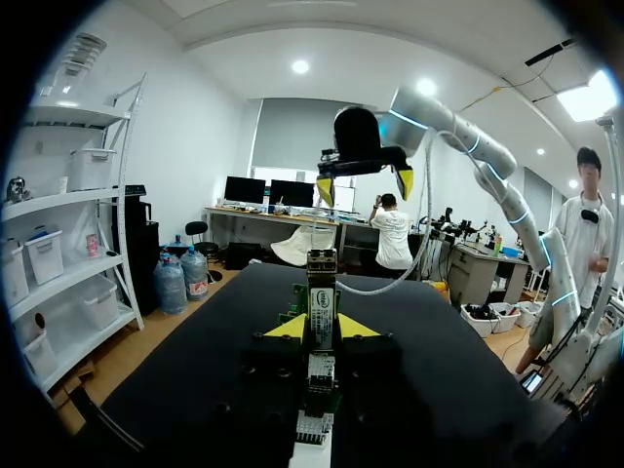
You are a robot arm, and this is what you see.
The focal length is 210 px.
Which one is more distant from the lens: pixel (387, 101) or the module at (319, 315)?
A: the module at (319, 315) B: pixel (387, 101)
-> B: pixel (387, 101)
Camera-wise, pixel (207, 237) or pixel (395, 289), which is closer?
A: pixel (395, 289) B: pixel (207, 237)
-> A: pixel (395, 289)
What's the distance to pixel (255, 106) from the camera position?
A: 1.55 meters B: 2.84 meters
-> B: 2.84 meters
Depth to pixel (307, 117), please.
A: 0.33 meters B: 0.67 meters C: 1.37 meters D: 2.80 meters
-> D: 2.80 meters
Given pixel (490, 211) and pixel (178, 90), return the one farther from the camera.
A: pixel (178, 90) B: pixel (490, 211)
-> B: pixel (490, 211)
how far apart pixel (387, 101) and the module at (319, 315)
A: 1.77 meters B: 0.98 meters C: 3.18 meters D: 5.72 meters
-> C: 3.18 meters
